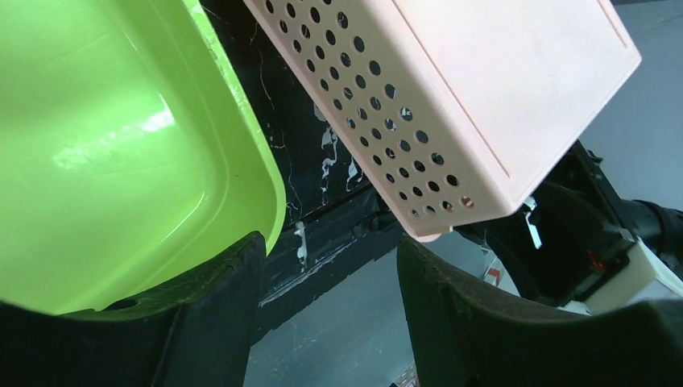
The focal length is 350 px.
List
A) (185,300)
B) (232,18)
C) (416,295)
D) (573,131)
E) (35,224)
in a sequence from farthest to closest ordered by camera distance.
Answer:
(232,18), (35,224), (573,131), (416,295), (185,300)

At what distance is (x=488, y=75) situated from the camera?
0.608ft

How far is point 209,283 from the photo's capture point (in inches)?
3.50

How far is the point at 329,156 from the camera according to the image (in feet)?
1.29

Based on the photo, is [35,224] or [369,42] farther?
[35,224]

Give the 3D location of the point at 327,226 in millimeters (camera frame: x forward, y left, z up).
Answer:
(435, 10, -36)

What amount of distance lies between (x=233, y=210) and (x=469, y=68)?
8.41 inches

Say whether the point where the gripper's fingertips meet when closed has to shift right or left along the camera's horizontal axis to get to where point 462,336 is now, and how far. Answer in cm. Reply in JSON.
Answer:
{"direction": "right", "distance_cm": 2.9}

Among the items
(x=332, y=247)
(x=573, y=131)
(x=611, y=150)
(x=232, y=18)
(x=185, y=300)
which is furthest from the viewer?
(x=611, y=150)

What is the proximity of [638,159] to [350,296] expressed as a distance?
0.51 m

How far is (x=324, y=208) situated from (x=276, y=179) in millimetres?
168

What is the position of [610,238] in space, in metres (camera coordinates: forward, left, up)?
(0.212, -0.170, -0.025)

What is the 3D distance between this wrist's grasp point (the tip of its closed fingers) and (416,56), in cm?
9.7

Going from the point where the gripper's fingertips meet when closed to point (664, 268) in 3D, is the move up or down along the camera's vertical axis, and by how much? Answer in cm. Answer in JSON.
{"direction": "down", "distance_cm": 2.6}

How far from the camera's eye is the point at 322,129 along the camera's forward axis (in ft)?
1.22

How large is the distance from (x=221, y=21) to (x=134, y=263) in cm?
21.0

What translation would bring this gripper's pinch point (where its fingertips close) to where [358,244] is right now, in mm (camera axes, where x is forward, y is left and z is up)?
(337, -35, -49)

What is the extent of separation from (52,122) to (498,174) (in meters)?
0.28

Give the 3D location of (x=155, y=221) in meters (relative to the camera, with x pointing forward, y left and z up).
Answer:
(0.290, 0.151, -0.020)

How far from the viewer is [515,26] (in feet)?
0.64

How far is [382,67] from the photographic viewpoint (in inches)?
7.03

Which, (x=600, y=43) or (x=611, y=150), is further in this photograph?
(x=611, y=150)

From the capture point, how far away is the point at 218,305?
9.0 centimetres

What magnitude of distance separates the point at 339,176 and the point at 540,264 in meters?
0.23

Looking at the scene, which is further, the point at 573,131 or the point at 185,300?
the point at 573,131

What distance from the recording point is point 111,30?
226 millimetres

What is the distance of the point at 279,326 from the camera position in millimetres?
439
